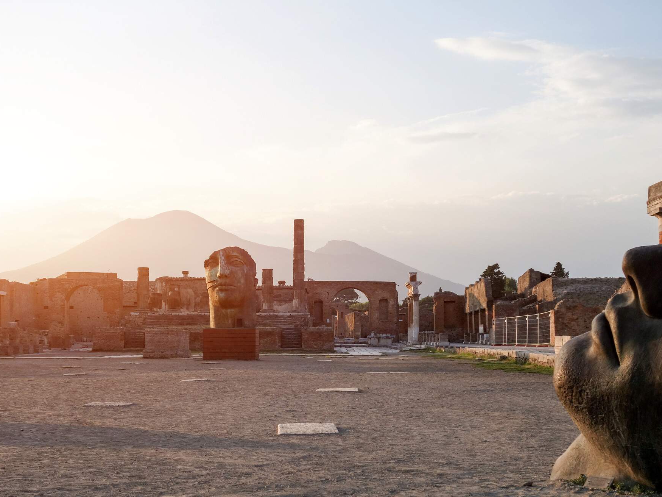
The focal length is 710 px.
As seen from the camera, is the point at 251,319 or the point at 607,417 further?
the point at 251,319

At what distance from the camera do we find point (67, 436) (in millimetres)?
4808

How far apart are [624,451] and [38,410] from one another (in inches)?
211

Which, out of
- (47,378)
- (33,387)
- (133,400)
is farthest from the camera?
(47,378)

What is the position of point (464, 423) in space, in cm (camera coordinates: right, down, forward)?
(105, 137, 551)

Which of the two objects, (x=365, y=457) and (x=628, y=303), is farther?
(x=365, y=457)

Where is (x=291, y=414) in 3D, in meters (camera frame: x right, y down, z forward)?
(-0.34, 1.43, 6.11)

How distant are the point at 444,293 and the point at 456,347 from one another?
23.8m

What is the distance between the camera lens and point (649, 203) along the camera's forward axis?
22.3 meters

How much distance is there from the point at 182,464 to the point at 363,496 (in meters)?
1.23

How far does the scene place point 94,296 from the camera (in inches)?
1975

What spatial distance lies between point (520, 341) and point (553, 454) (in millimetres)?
21444

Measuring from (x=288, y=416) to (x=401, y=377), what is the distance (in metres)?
5.32

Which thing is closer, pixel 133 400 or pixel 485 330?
pixel 133 400

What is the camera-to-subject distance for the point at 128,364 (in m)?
14.9

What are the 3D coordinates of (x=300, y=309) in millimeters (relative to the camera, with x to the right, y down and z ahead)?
(-2062, 4118, 47510)

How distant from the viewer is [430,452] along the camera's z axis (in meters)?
4.13

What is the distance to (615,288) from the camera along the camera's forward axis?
30.9m

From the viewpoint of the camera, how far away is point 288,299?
53594 millimetres

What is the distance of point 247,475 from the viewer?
3.44 metres

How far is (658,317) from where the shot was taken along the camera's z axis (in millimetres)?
2704

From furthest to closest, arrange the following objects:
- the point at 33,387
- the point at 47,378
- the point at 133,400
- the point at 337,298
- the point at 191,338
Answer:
the point at 337,298 → the point at 191,338 → the point at 47,378 → the point at 33,387 → the point at 133,400

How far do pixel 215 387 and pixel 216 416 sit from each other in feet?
10.2
